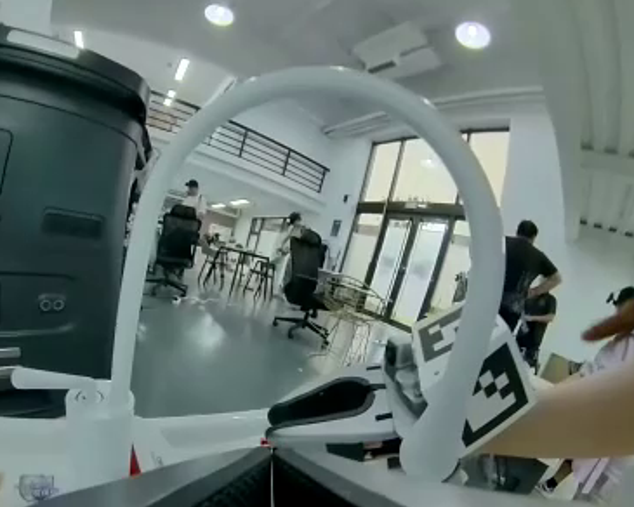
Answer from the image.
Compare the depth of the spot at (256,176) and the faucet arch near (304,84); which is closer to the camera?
faucet arch near (304,84)
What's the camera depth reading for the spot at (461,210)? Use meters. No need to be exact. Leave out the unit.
5.0
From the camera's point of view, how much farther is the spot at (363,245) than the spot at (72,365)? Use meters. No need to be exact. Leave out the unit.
6.0
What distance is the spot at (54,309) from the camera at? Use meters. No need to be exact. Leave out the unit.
0.3
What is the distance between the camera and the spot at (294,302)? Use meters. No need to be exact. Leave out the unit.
2.6
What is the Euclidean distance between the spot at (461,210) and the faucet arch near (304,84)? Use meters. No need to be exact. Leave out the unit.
5.7
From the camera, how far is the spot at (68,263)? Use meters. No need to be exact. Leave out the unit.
0.4
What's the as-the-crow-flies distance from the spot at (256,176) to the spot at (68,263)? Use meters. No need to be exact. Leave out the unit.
5.9
